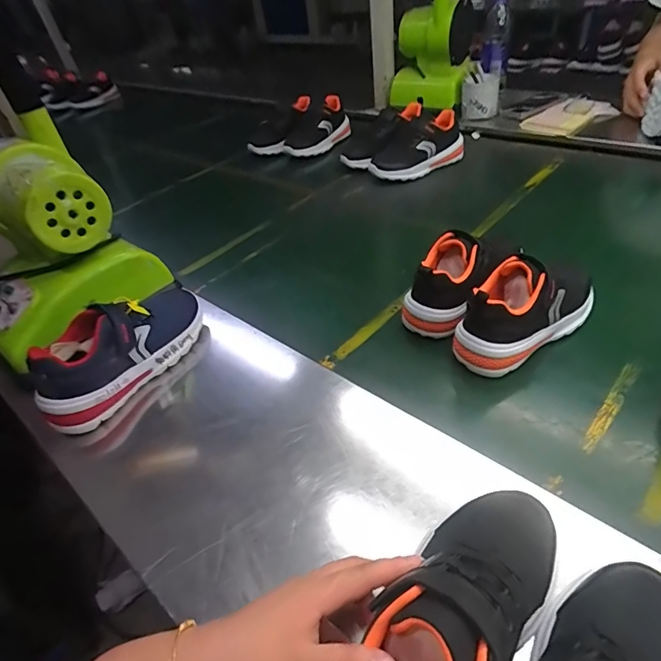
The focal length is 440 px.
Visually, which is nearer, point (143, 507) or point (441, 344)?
point (143, 507)

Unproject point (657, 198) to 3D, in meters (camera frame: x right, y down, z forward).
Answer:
(0.658, -0.266, 0.886)

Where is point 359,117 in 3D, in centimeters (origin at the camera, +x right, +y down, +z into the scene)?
(8.1, -58.6, 121.2)

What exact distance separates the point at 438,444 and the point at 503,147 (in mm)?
963

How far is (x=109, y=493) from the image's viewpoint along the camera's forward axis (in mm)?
449

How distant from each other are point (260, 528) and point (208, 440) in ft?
0.413

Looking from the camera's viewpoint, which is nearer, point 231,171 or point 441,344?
point 441,344

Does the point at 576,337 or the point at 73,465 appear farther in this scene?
the point at 576,337

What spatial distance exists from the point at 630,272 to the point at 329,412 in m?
1.121

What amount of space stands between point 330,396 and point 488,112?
3.062 feet

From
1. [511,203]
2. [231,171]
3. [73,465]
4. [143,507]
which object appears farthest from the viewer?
[231,171]

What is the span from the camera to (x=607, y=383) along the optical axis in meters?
1.297

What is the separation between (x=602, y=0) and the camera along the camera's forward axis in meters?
1.668

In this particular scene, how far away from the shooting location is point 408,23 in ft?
3.638

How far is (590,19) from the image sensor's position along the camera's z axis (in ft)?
5.649

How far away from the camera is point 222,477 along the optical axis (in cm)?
43.0

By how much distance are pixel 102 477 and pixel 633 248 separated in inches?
51.37

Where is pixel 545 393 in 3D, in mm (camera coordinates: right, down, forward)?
(663, 194, 1361)

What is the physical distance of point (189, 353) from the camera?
571 millimetres

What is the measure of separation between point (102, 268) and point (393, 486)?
0.453 meters

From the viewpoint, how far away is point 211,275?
74.2 cm

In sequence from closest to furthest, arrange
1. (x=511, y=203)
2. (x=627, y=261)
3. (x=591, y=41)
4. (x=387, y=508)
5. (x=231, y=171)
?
(x=387, y=508) < (x=511, y=203) < (x=231, y=171) < (x=627, y=261) < (x=591, y=41)

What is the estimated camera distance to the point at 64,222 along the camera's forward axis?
0.522 meters
